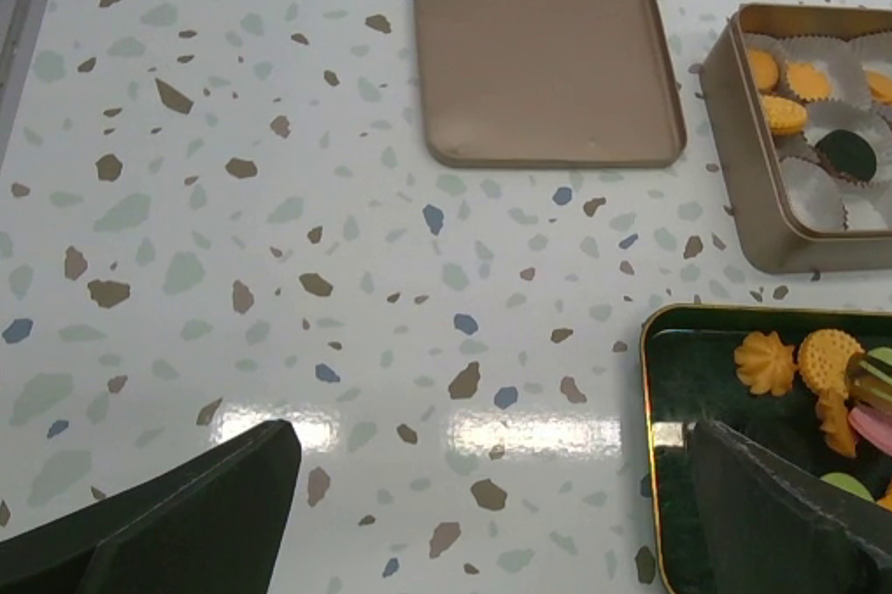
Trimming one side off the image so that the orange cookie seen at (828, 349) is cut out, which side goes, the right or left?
right
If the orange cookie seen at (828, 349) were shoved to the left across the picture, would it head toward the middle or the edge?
the middle
